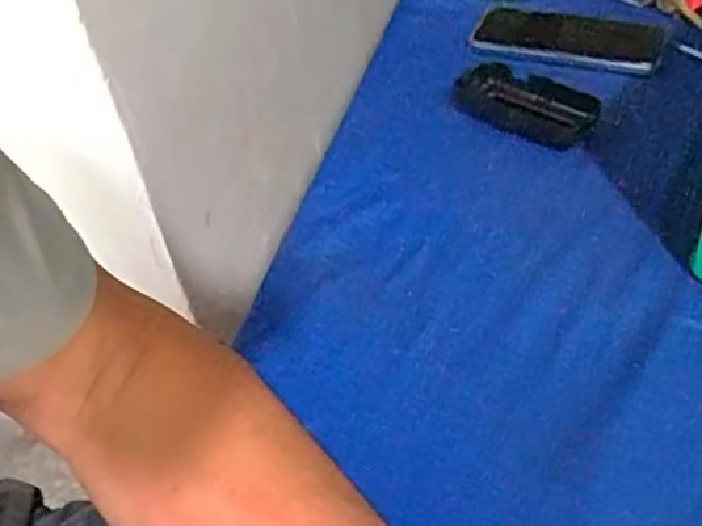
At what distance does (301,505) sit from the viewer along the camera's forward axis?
0.30 metres

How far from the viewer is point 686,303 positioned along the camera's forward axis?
0.44 m

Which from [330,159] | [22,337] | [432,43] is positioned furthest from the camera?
[432,43]

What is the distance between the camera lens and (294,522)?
0.988 ft

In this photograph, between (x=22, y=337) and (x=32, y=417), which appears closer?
(x=22, y=337)

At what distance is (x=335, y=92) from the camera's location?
4.115ft

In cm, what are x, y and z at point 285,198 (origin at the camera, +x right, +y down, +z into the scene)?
(-8.8, -8.8, 115.9)

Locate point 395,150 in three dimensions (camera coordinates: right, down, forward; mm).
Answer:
(36, -84, 605)

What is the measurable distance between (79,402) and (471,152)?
352mm

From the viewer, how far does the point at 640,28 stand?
69.7 cm

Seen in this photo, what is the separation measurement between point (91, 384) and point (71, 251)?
5.6 centimetres

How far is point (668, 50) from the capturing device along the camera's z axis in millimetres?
650

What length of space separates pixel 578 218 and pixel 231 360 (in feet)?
0.89

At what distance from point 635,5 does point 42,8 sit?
52.8 centimetres

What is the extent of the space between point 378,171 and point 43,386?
31.1 cm

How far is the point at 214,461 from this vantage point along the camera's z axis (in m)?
0.32

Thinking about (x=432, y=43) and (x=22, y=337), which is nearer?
(x=22, y=337)

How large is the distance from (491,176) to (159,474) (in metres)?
0.34

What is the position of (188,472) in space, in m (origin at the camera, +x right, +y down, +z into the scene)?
(-0.065, 0.086, 0.322)

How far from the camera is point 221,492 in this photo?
315mm

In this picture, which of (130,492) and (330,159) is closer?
(130,492)

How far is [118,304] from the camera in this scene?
0.36 meters

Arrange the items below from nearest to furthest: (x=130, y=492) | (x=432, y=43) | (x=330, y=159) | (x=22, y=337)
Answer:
(x=22, y=337) → (x=130, y=492) → (x=330, y=159) → (x=432, y=43)
